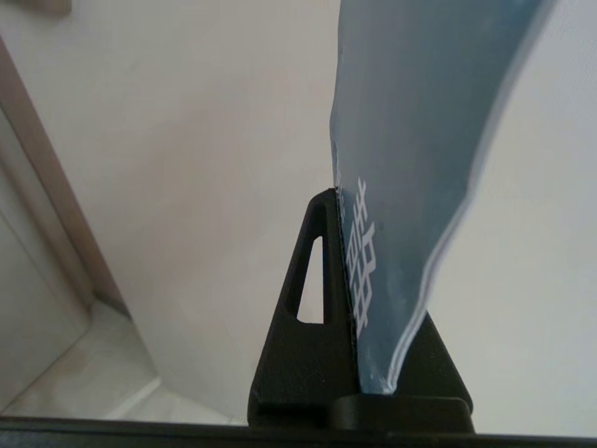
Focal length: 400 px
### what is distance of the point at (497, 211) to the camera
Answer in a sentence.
Its depth is about 25.0 cm.

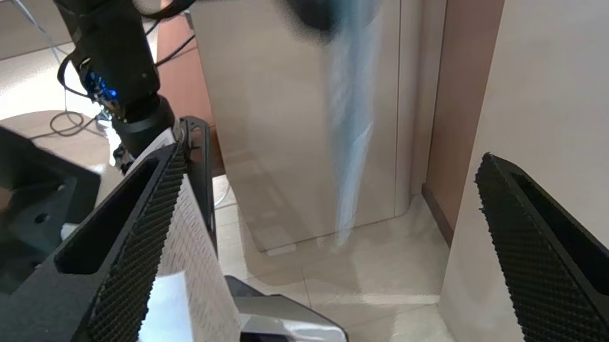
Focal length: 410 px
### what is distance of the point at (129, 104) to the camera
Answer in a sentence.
Its depth is about 51.3 cm.

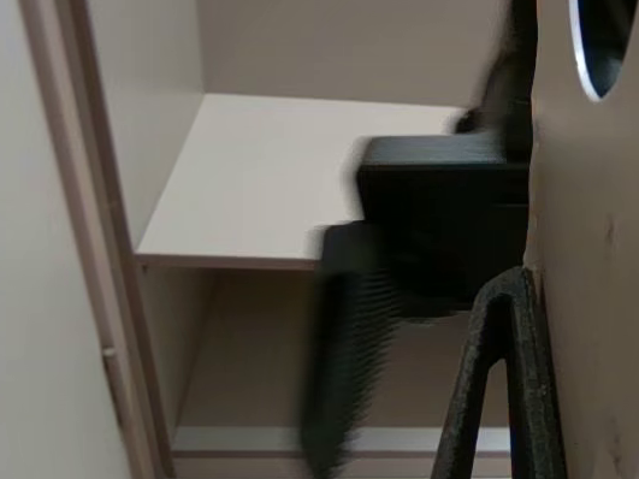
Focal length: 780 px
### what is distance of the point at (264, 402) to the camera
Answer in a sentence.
Its depth is about 120.9 cm.

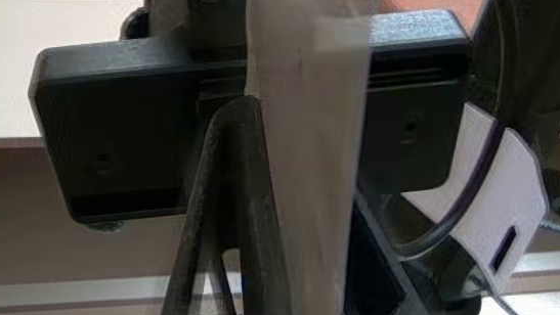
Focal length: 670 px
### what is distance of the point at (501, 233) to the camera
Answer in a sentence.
Its depth is about 43.2 cm.

